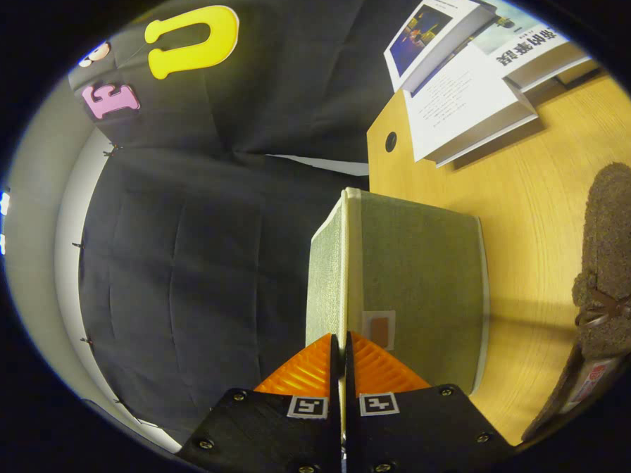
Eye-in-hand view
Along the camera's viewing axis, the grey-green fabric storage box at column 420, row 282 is 17.4 centimeters out.
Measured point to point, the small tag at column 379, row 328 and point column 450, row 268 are 9.7 centimeters apart.
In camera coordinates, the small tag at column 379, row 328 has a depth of 15.4 centimeters.
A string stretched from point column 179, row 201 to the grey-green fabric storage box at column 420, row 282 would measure 98.5 centimeters.
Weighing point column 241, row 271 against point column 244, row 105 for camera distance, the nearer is point column 244, row 105.
